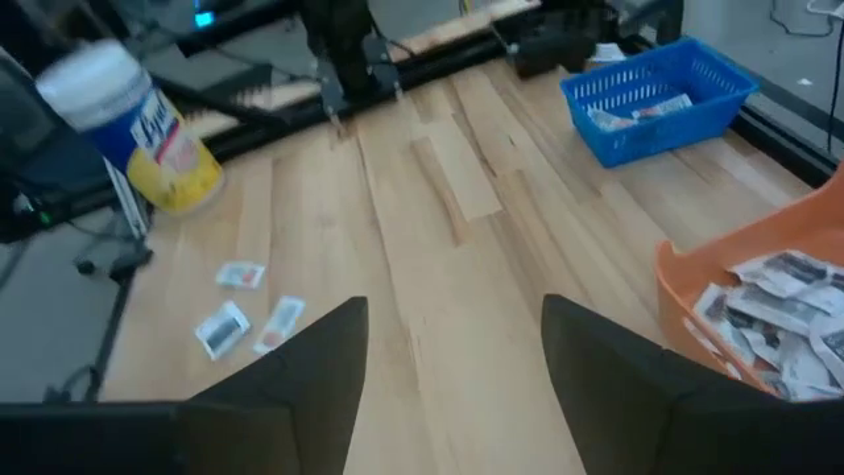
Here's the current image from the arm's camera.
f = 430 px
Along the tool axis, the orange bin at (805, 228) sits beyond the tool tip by 9 in.
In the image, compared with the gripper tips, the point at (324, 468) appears lower.
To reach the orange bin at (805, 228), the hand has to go right.
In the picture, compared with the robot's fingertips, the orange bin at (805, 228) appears higher.
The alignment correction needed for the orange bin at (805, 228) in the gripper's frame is 12 in to the right and 2 in down.
